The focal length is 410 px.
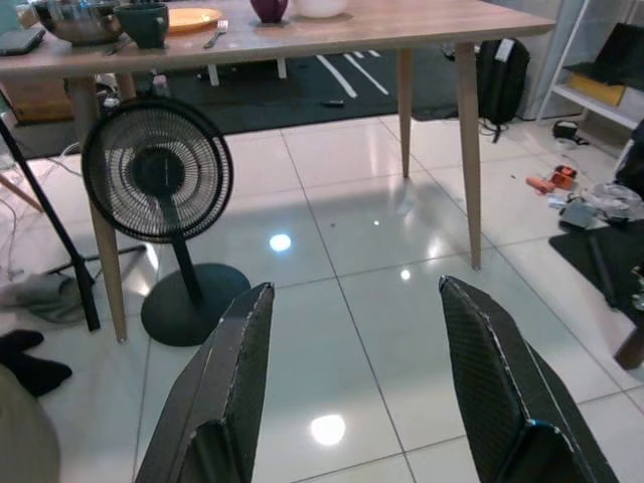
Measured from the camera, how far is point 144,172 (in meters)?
0.858

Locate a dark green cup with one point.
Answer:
(143, 23)

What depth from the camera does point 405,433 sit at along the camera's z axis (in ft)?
2.755

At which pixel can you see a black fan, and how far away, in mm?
(159,185), 874 mm

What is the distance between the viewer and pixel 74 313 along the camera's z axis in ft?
3.607

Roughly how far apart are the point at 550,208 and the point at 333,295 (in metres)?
0.884

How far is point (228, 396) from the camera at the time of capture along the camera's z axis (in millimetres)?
68

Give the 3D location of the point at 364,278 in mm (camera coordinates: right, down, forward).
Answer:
(112, 113, 1201)

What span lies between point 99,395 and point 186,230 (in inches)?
16.74

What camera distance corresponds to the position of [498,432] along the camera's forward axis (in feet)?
0.239

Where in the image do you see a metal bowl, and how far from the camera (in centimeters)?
(78, 21), 72.4 centimeters

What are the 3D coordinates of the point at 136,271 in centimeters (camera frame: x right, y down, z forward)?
(-57.9, 9.6, 123.9)

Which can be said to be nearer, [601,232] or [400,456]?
[400,456]

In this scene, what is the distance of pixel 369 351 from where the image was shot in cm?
99.5

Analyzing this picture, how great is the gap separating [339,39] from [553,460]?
0.800 meters

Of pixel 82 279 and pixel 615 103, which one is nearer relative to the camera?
pixel 82 279

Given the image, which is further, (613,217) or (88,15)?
(613,217)

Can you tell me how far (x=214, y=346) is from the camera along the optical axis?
0.080m

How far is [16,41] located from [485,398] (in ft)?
3.162

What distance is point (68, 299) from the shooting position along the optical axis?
110.6 cm
